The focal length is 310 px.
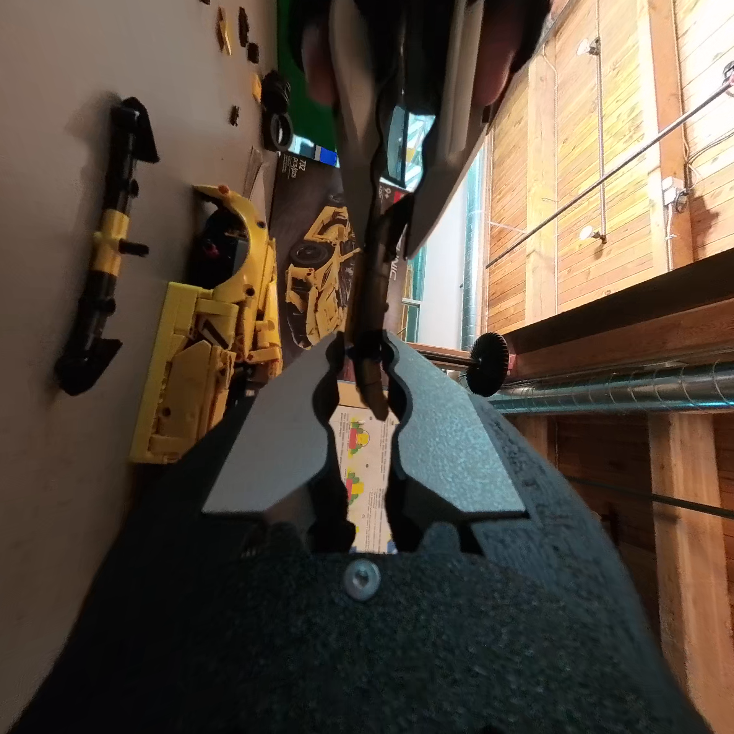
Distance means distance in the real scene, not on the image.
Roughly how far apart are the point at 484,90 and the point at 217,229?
0.186 meters

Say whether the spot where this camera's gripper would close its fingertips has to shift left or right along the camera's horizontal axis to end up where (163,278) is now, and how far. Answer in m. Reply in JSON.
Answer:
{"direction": "left", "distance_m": 0.114}

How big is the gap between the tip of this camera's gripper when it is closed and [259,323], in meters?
0.096

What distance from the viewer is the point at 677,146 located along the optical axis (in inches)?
92.84

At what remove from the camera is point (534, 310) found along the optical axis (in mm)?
3369

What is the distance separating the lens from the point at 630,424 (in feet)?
8.109

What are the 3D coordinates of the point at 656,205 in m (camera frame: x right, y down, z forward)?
(2.163, -1.205, 2.297)

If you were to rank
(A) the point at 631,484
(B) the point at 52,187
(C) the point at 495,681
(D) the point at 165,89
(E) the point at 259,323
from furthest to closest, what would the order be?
1. (A) the point at 631,484
2. (E) the point at 259,323
3. (D) the point at 165,89
4. (B) the point at 52,187
5. (C) the point at 495,681

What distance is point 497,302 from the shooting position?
4.501 m

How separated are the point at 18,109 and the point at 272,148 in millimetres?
381

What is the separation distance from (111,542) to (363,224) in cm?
20.2

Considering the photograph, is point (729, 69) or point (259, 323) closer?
point (259, 323)

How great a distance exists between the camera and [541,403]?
249.1 cm

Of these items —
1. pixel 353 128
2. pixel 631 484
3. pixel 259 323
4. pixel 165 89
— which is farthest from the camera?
pixel 631 484

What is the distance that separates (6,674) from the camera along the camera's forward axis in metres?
0.102

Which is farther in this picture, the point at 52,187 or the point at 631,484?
the point at 631,484

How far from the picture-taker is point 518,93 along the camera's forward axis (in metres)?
4.549

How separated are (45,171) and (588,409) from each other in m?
2.624

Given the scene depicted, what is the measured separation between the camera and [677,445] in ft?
6.271

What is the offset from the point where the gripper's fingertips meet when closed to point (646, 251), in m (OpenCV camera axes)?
(2.344, -0.954, 2.428)

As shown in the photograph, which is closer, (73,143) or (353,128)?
(73,143)

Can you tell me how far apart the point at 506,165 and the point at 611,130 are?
70.52 inches

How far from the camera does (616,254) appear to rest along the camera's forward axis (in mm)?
2835

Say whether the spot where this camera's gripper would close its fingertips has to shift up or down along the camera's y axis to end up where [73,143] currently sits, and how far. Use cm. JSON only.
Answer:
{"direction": "up", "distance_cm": 5.7}

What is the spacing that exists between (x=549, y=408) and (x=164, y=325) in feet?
9.032

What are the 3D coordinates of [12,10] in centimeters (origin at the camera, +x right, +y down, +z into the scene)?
(-8.7, -8.8, 7.6)

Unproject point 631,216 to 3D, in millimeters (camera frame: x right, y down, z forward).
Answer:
(2359, -1346, 2747)
